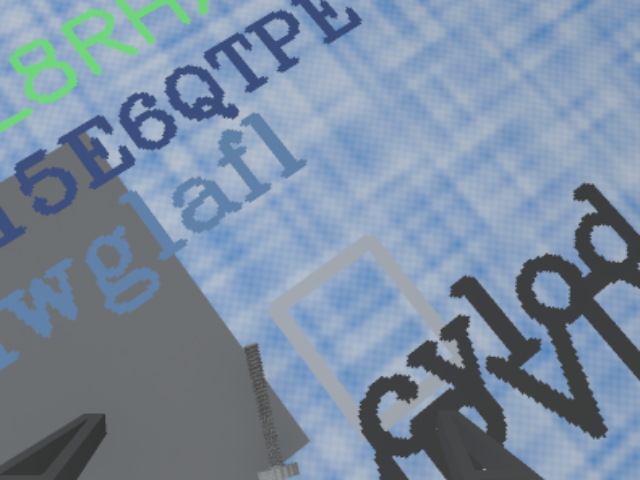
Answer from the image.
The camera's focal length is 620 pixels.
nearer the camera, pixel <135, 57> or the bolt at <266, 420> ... The bolt at <266, 420>.
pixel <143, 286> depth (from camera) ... 12.4 cm.
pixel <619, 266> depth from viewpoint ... 12.9 cm.
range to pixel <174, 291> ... 12.3 cm.
